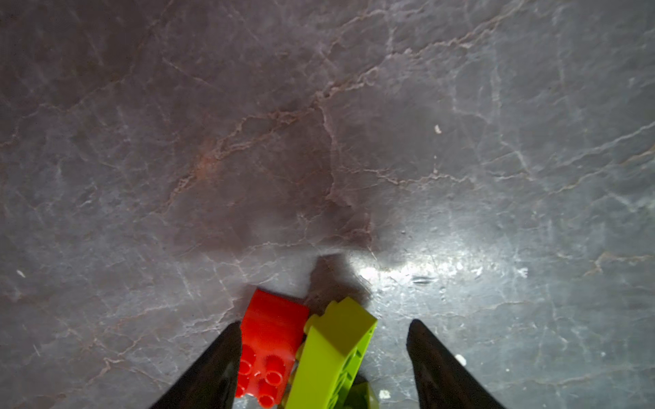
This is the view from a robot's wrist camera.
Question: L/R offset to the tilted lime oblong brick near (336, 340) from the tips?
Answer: Right by 6 mm.

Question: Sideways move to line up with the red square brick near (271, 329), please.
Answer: Left by 26 mm.

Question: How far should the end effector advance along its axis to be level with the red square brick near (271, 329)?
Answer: Approximately 17 mm.

